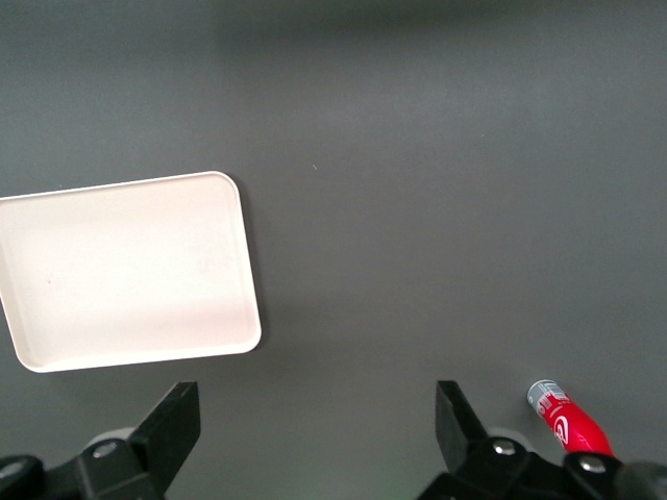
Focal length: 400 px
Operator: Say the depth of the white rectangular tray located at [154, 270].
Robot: 0.585 metres
